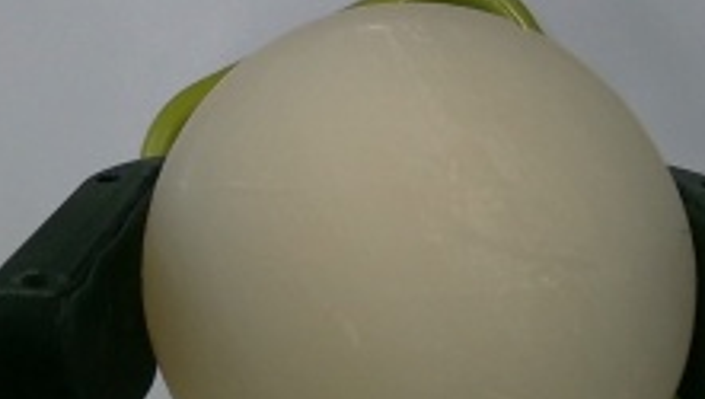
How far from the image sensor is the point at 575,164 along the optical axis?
0.074 metres

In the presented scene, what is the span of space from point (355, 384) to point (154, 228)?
29 mm

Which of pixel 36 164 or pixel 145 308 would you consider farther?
pixel 36 164

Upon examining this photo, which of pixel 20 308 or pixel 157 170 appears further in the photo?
pixel 157 170

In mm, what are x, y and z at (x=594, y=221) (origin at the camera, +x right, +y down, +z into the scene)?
(25, 2, 74)

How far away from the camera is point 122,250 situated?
77 millimetres

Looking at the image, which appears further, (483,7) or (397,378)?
(483,7)

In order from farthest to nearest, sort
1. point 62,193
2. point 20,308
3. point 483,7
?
point 62,193, point 483,7, point 20,308

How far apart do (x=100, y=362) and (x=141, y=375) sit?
1.3cm

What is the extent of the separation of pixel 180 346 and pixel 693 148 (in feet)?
0.487

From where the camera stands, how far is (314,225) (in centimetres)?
7.2

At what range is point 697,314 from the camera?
0.278ft

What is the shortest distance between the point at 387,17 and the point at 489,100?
15 millimetres

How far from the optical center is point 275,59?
3.08 inches

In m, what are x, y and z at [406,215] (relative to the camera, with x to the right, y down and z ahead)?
(0.006, 0.002, 0.071)

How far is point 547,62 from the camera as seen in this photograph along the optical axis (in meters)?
0.078

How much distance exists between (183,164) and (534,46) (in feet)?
0.139

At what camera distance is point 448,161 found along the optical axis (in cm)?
7.2

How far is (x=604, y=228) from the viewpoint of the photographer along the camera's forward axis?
0.074 meters

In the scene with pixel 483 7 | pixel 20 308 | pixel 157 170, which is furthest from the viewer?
pixel 483 7

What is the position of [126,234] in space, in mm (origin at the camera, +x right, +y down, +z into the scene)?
(-26, 4, 78)

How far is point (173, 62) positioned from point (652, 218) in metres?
0.143

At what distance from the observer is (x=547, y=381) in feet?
0.239
